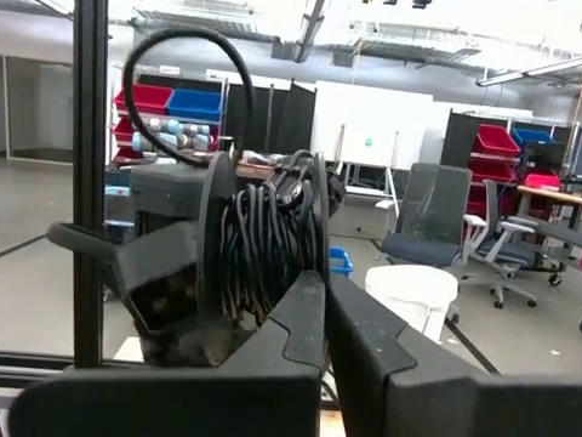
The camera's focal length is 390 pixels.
Q: Report the depth value at the spot at pixel x=9, y=103.
A: Depth: 5.40m.
Q: What is the range offset of the spot at pixel x=530, y=304 behind the spot at pixel x=519, y=347?
A: 0.80m farther.
Q: Report the depth value at the spot at pixel x=485, y=317.
A: About 3.10m from the camera.
Q: Any idea how far the spot at pixel x=357, y=255 is from the spot at pixel x=461, y=67?
A: My estimate is 3.28m.
